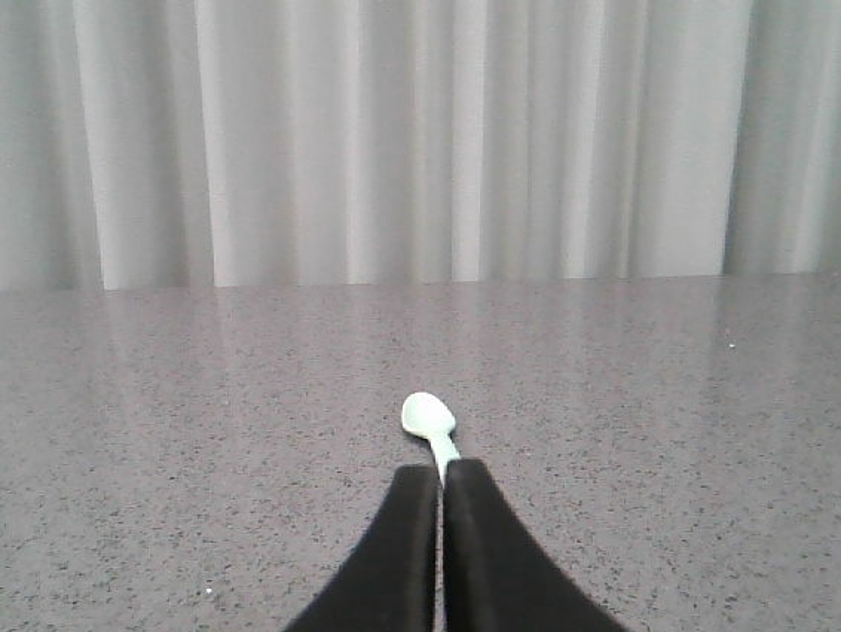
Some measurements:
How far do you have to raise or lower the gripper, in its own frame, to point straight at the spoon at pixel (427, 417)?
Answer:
14 cm down
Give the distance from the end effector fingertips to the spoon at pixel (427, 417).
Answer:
32 cm
